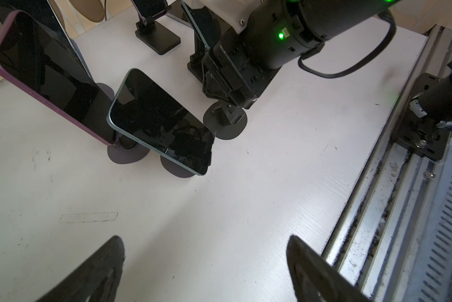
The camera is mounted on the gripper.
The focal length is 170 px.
Prompt: Could the gripper sweep through the whole left half of the photo and hit the purple-edged phone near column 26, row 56?
Response: Yes.

Prompt: If only the right half of the picture were kept, would the purple-edged phone be cropped out?
Response: Yes.

